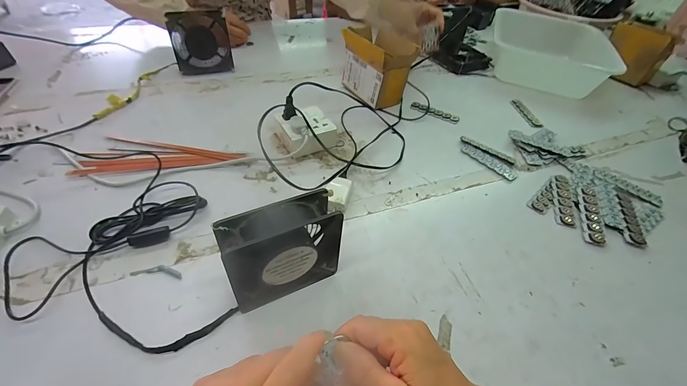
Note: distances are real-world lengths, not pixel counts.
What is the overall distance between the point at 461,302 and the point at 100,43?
1.059m

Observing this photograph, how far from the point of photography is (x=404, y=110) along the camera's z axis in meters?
0.675

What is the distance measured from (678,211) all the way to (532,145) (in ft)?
0.768

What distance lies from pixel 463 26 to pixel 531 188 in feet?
1.843

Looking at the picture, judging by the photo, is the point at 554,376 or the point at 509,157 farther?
the point at 509,157

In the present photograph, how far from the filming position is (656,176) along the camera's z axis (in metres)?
0.573

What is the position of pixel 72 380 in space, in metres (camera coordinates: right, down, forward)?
(-0.250, 0.173, 0.287)

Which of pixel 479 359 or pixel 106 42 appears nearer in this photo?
pixel 479 359

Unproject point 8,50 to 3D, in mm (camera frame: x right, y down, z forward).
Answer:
(-751, -319, 699)

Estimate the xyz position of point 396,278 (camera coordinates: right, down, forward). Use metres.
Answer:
(0.067, 0.108, 0.392)

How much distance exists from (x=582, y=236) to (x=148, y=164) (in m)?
0.673

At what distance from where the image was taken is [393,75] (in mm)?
633

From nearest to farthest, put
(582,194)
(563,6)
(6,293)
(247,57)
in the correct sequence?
(6,293), (582,194), (247,57), (563,6)

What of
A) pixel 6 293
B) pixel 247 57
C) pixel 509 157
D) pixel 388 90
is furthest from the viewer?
pixel 247 57

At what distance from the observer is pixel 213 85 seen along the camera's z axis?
0.690m

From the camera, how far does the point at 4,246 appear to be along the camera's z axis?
37.6 cm

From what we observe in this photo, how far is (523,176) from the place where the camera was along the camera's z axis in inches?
21.81

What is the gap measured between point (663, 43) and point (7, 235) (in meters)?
1.353

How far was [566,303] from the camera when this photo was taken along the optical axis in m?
0.388

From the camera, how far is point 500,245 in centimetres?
44.2

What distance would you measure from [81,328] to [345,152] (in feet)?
1.394

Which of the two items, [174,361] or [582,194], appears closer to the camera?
[174,361]

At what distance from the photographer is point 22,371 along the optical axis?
0.952 feet
